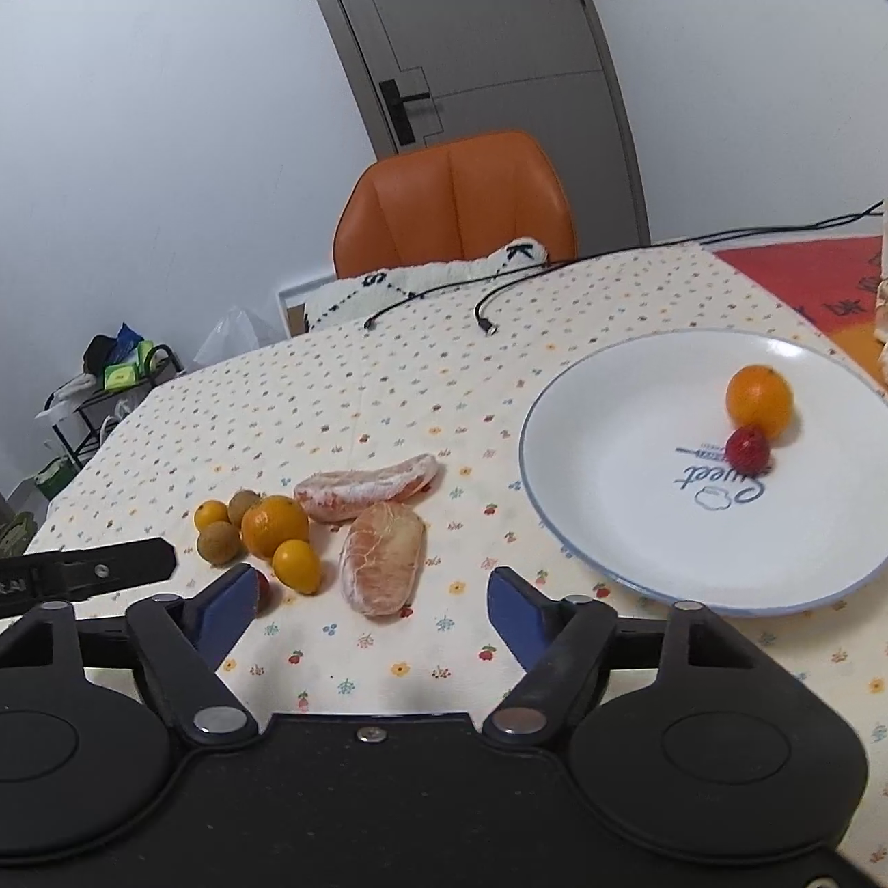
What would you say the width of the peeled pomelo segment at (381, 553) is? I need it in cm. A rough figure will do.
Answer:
It's about 4 cm across.
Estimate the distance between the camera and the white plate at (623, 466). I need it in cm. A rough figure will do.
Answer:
Its depth is about 24 cm.
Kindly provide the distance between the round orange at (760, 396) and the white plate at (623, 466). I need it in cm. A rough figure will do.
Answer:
I get 9 cm.
